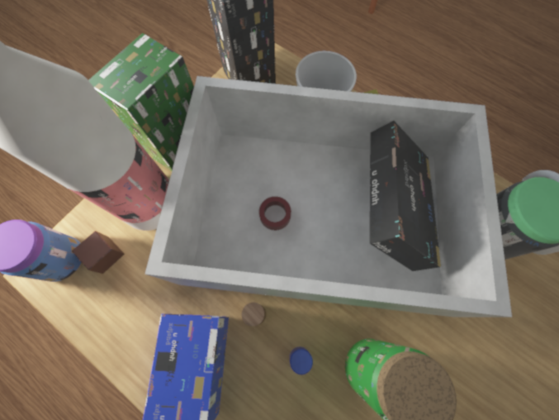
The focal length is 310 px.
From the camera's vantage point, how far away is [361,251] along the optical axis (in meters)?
0.458

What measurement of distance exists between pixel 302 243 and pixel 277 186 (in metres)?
0.098

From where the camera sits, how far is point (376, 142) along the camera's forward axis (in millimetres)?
428

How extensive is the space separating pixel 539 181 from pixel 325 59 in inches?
12.87

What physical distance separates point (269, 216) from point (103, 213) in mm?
251

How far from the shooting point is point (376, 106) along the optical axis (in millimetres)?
407

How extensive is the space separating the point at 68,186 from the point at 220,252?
0.679 feet

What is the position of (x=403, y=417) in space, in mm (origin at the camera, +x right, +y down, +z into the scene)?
(102, 171, 261)

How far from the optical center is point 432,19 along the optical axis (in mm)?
1467

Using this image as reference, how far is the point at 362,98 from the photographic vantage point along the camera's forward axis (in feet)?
1.323

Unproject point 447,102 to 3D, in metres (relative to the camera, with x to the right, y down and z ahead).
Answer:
(0.220, -0.140, 0.401)

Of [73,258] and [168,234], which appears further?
[73,258]

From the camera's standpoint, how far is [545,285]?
1.452 feet

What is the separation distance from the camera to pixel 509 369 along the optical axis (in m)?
0.410

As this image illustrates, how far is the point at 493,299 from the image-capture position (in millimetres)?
327

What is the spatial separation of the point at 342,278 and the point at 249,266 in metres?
0.132

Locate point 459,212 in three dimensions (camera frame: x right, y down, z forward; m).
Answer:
(0.239, 0.003, 0.411)

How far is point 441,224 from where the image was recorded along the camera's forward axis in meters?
0.458

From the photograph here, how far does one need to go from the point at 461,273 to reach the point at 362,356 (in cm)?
16.7
